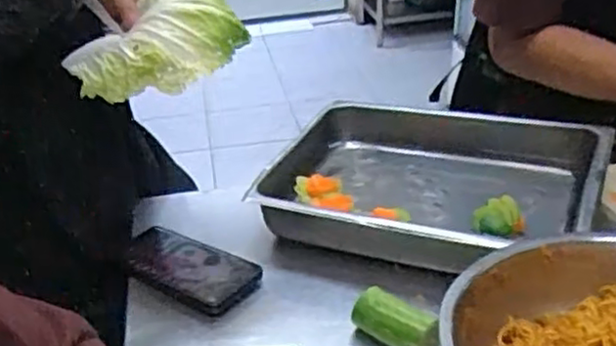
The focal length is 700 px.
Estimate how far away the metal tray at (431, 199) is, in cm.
77.9
